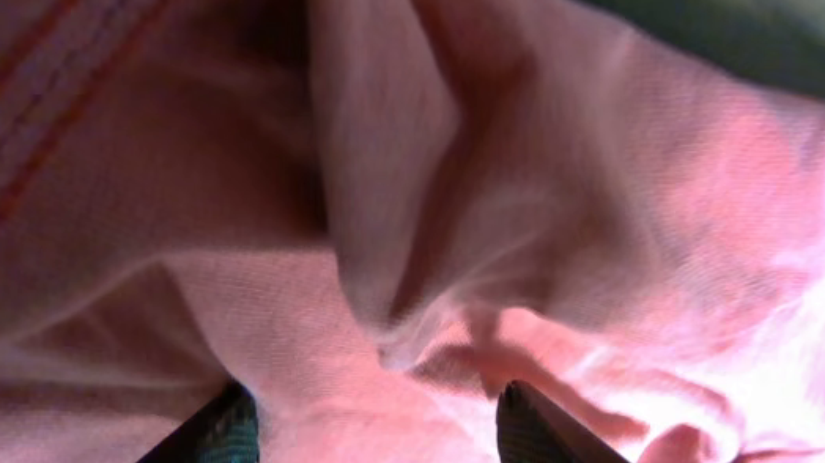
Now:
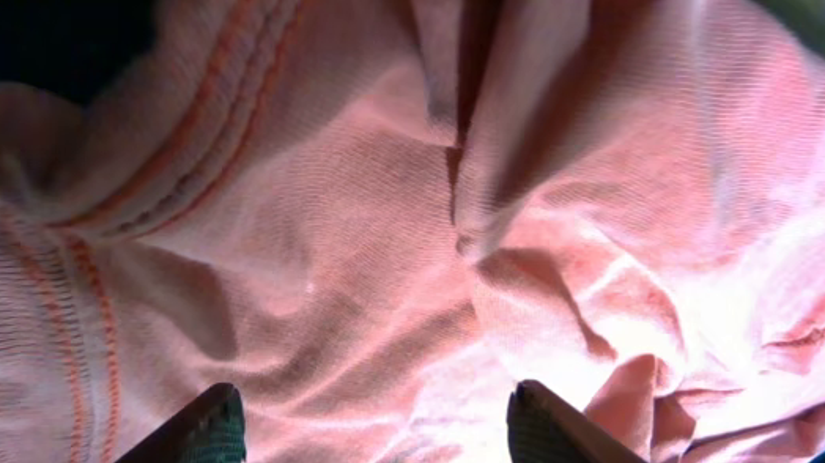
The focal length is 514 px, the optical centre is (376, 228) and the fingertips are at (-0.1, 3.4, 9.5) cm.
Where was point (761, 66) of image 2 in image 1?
[711, 129]
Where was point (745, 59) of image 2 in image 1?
[687, 123]
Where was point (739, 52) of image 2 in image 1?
[677, 117]
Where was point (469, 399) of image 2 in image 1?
out of view
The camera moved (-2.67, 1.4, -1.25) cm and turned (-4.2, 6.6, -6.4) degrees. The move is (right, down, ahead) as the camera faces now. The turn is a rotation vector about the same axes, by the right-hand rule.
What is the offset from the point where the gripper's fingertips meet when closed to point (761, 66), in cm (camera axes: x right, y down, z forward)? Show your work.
Same point in image 1: (711, 129)
Lens distortion: small
Without the rotation = (711, 129) rotated by (4.2, -6.6, 6.4) degrees = (646, 130)
Shift in x = 646 - 761 = -115 px
Pixels from centre = 646 - 376 = 270 px
Depth = (focal length · move right - pixels from centre · move ahead) / shift = (514 · (-2.67) - 270 · (-1.25)) / (-115) = (-1372.38 - (-337.5)) / (-115) = -1034.88 / (-115) = 9.0 cm
Right of the camera = (x - centre x) · depth / focal length = (761 - 376) · 9.0 / 514 = 6.7 cm
Down from the camera = (y - centre y) · depth / focal length = (66 - 228) · 9.0 / 514 = -2.8 cm
From the fingertips = (right, down, depth) - fingertips = (6.7, -2.8, 9.0) - (-0.1, 3.4, 9.5) = (6.8, -6.2, -0.5) cm
Between the fingers? no
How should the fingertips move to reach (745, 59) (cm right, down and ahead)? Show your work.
Same point in image 1: (687, 123)
Lens distortion: small
Without the rotation = (687, 123) rotated by (4.2, -6.6, 6.4) degrees = (626, 122)
Shift in x = 626 - 745 = -119 px
Pixels from centre = 626 - 376 = 250 px
Depth = (focal length · move right - pixels from centre · move ahead) / shift = (514 · (-2.67) - 250 · (-1.25)) / (-119) = (-1372.38 - (-312.5)) / (-119) = -1059.88 / (-119) = 8.9 cm
Right of the camera = (x - centre x) · depth / focal length = (745 - 376) · 8.9 / 514 = 6.4 cm
Down from the camera = (y - centre y) · depth / focal length = (59 - 228) · 8.9 / 514 = -2.9 cm
From the fingertips = (right, down, depth) - fingertips = (6.4, -2.9, 8.9) - (-0.1, 3.4, 9.5) = (6.5, -6.3, -0.6) cm
Between the fingers? no
